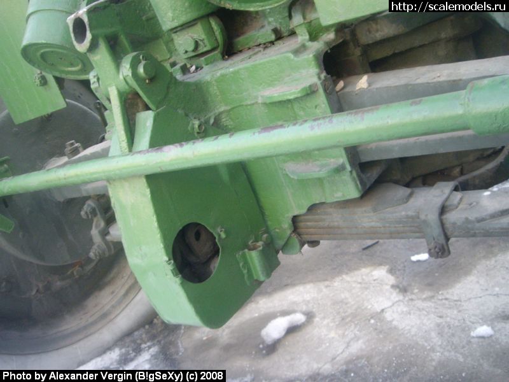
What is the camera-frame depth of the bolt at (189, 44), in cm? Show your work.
Edges: (188, 35), (188, 52)
Actual size across the view: about 3.1 cm
Size in pixels = 52 - 35 = 17 px
Focal length: about 560 px
Distance = focal length * actual size / size in pixels = 560 * 3.1 / 17 = 102.1 cm
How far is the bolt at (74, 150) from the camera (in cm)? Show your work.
Edges: (64, 152), (81, 144)
Actual size across the view: about 4.2 cm
Size in pixels = sqrt((81 - 64)^2 + (152 - 144)^2) = 19 px
Distance = focal length * actual size / size in pixels = 560 * 4.2 / 19 = 123.8 cm
